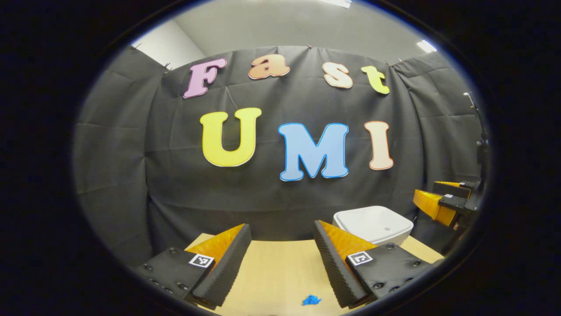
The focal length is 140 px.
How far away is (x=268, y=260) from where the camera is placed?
1.650 ft

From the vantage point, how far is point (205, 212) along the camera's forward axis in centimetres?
73.4

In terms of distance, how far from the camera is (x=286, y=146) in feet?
2.472

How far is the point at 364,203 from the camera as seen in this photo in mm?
762

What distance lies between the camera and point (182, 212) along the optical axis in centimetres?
72.7

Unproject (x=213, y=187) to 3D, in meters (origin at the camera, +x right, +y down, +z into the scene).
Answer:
(-0.381, 0.172, 0.737)

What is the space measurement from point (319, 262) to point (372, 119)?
39.71 inches

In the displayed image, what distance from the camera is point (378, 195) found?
0.764 meters

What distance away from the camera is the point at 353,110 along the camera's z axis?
0.771 meters

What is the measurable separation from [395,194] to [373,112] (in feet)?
2.336

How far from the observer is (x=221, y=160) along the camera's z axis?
2.410 feet

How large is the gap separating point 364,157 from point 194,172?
1.055 metres

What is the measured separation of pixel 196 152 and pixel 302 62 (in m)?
0.996

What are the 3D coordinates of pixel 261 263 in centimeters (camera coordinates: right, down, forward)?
(-8.1, 53.7, 47.7)
